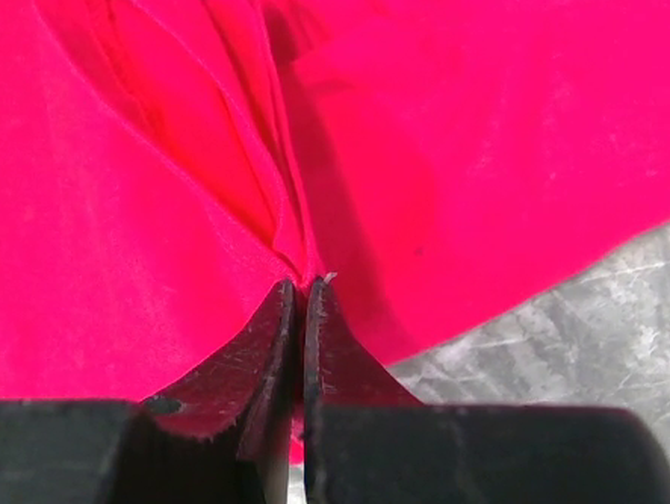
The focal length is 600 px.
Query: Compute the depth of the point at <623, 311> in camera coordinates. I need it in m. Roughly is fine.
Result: about 0.20 m
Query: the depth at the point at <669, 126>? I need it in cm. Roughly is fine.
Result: about 18 cm
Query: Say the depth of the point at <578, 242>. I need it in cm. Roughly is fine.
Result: about 19 cm
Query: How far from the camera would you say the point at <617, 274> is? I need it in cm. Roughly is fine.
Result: about 20 cm
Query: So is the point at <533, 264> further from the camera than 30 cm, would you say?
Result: no
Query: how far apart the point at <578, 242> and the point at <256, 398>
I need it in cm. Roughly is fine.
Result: about 15 cm
